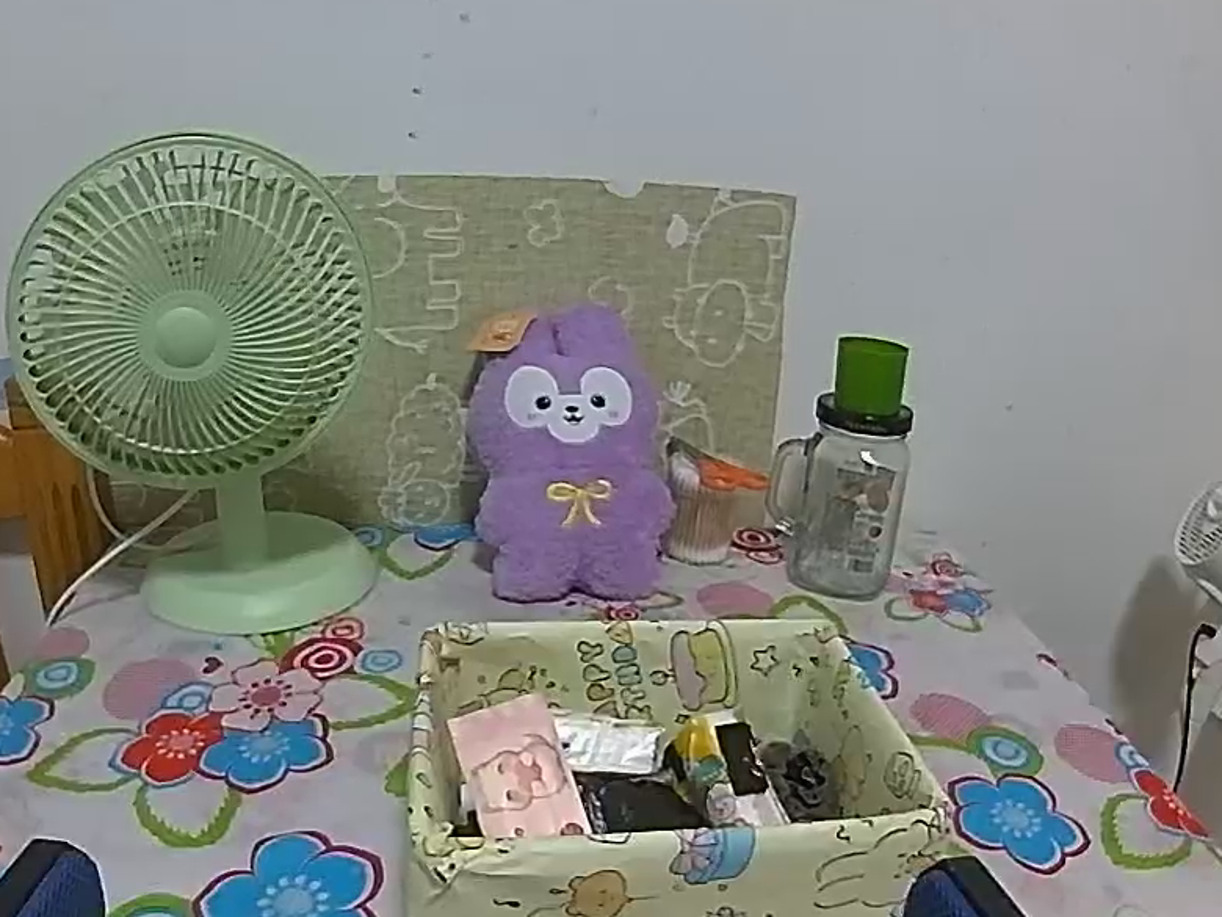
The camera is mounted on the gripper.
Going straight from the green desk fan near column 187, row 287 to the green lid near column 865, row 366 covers forty-five centimetres.
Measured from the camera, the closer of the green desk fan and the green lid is the green desk fan.
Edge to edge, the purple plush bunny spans twelve centimetres.
